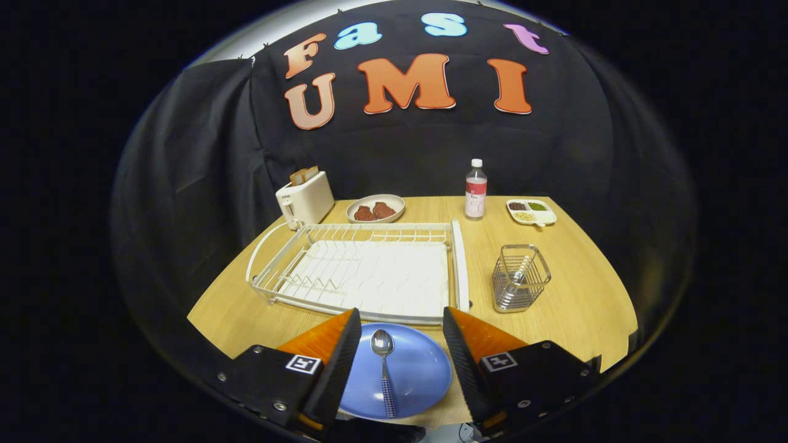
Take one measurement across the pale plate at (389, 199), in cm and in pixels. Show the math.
Actual span ≈ 19.0 cm
Edges: (348, 208), (404, 208)
Apparent span = 404 - 348 = 56 px
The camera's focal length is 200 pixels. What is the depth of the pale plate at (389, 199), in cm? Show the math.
Distance from the camera = focal length × actual span / apparent span = 200 × 19.0 / 56 = 67.9 cm
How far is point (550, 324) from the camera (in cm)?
21.6
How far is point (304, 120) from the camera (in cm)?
68.3
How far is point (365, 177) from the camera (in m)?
0.82
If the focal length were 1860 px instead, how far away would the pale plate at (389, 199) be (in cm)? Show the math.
Distance from the camera = focal length × actual span / apparent span = 1860 × 19.0 / 56 = 631.1 cm
